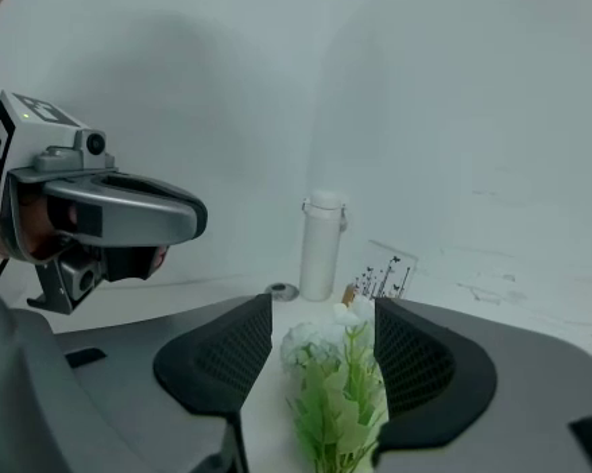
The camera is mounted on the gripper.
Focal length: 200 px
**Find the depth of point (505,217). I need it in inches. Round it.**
About 6 in.

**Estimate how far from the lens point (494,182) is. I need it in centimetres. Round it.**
About 15 cm.

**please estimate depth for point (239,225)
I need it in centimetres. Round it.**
About 43 cm.

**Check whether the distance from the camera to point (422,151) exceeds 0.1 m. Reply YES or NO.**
YES.

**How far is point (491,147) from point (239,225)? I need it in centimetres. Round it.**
About 44 cm.

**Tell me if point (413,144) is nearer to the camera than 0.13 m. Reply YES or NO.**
NO.

